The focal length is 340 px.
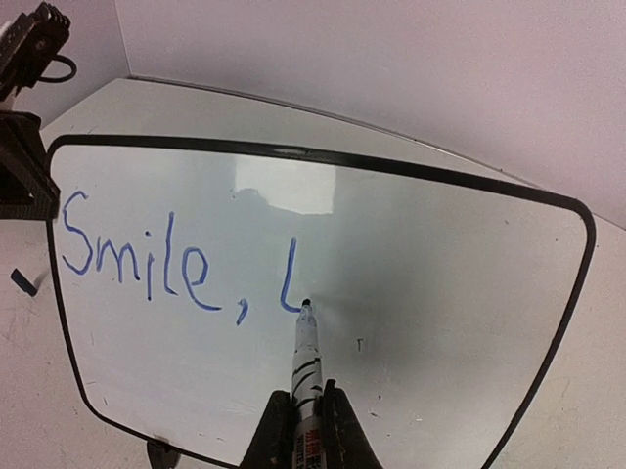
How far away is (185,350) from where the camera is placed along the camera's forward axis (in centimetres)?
17.2

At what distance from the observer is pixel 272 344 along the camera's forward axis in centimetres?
16.3

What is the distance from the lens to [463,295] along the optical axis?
139 millimetres

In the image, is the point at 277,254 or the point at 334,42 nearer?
the point at 277,254

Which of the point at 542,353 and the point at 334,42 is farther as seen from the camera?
the point at 334,42

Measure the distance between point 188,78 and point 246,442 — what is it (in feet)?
2.284

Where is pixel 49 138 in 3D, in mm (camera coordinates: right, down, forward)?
(-500, -190, 507)

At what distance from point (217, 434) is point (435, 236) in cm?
17.8

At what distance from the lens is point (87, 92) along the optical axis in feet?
2.009

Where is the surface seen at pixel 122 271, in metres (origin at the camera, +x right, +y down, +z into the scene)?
(-0.099, 0.019, 0.164)

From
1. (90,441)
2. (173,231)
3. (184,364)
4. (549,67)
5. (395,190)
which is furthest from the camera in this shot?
(549,67)

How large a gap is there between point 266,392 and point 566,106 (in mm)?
528

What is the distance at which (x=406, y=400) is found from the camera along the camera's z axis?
0.157m

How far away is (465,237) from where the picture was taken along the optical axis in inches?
5.22

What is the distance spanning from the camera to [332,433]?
0.235 feet

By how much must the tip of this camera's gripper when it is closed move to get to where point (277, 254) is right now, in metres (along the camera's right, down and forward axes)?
(-0.015, -0.043, 0.055)

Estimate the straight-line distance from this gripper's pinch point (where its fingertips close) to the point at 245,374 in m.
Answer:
0.088

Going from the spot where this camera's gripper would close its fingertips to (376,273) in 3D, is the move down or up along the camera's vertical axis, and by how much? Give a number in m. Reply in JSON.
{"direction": "up", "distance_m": 0.035}

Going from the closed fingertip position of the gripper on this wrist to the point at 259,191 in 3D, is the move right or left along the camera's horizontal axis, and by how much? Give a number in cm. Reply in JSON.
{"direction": "left", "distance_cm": 2.2}

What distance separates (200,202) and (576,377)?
38.8 cm

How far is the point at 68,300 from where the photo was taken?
17.7 centimetres

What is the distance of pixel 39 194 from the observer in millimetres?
153

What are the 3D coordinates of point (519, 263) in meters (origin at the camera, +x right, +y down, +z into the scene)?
(0.096, 0.012, 0.131)

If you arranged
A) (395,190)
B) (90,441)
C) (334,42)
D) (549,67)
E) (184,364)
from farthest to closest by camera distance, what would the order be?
(334,42), (549,67), (90,441), (184,364), (395,190)

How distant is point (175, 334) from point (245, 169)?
98mm

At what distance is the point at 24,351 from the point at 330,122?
0.526 meters

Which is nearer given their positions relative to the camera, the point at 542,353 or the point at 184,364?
the point at 542,353
